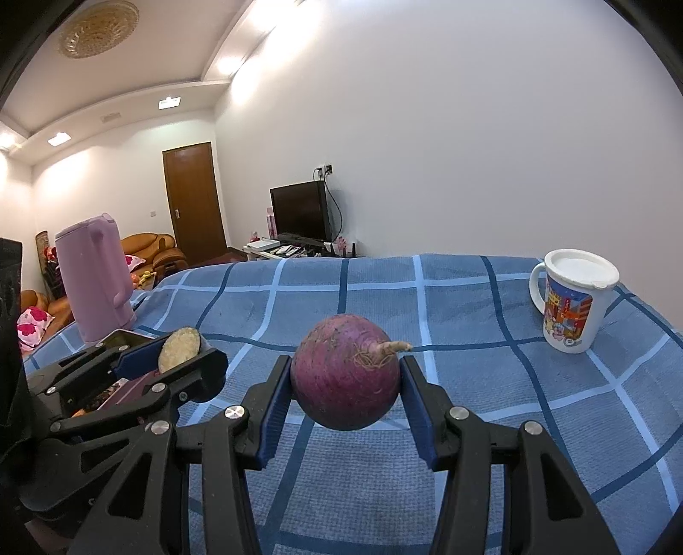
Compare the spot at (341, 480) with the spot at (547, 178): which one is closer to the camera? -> the spot at (341, 480)
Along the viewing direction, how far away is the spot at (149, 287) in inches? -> 72.2 in
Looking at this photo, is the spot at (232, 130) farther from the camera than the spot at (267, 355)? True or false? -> true
